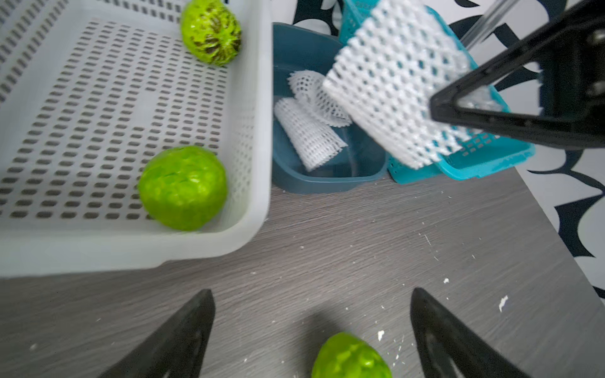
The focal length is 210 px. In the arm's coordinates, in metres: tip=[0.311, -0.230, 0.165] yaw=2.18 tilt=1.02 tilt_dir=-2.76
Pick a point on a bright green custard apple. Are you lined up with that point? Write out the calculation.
Bright green custard apple: pixel (183, 177)
Going straight down, the gripper lands at: (257, 305)
Offset right in the image ≈ -0.081 m
Offset up in the image ≈ 0.085 m
Image right, in the arm's axes = (cos(yaw), sin(yaw)) = (cos(2.18), sin(2.18)) = (-0.572, 0.820)
Image up, in the arm's axes = (-sin(yaw), cos(yaw)) = (-0.820, -0.572)
Move = offset right × image right + offset up × image up = -0.081 × (-0.572, 0.820) + 0.085 × (-0.820, -0.572) = (-0.023, -0.115) m
Target = tip + move = (0.311, -0.230) + (-0.023, -0.115) = (0.288, -0.345) m
Distance to move = √((-0.023)² + (-0.115)²) = 0.117 m
Lined up (within 0.02 m)? 0.117 ≥ 0.02, so no
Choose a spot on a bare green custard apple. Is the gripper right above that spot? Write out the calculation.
Bare green custard apple: pixel (211, 29)
Going straight down, the gripper lands at: (257, 305)
Offset right in the image ≈ -0.101 m
Offset up in the image ≈ 0.279 m
Image right, in the arm's axes = (cos(yaw), sin(yaw)) = (cos(2.18), sin(2.18)) = (-0.572, 0.820)
Image up, in the arm's axes = (-sin(yaw), cos(yaw)) = (-0.820, -0.572)
Move = offset right × image right + offset up × image up = -0.101 × (-0.572, 0.820) + 0.279 × (-0.820, -0.572) = (-0.171, -0.242) m
Target = tip + move = (0.311, -0.230) + (-0.171, -0.242) = (0.140, -0.472) m
Distance to move = √((-0.171)² + (-0.242)²) = 0.296 m
Lined up (within 0.02 m)? 0.296 ≥ 0.02, so no
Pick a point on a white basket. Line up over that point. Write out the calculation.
White basket: pixel (108, 95)
Going straight down, the gripper lands at: (257, 305)
Offset right in the image ≈ -0.197 m
Offset up in the image ≈ 0.200 m
Image right, in the arm's axes = (cos(yaw), sin(yaw)) = (cos(2.18), sin(2.18)) = (-0.572, 0.820)
Image up, in the arm's axes = (-sin(yaw), cos(yaw)) = (-0.820, -0.572)
Move = offset right × image right + offset up × image up = -0.197 × (-0.572, 0.820) + 0.200 × (-0.820, -0.572) = (-0.051, -0.276) m
Target = tip + move = (0.311, -0.230) + (-0.051, -0.276) = (0.260, -0.506) m
Distance to move = √((-0.051)² + (-0.276)²) = 0.281 m
Lined up to begin with (within 0.02 m)? 0.281 ≥ 0.02, so no
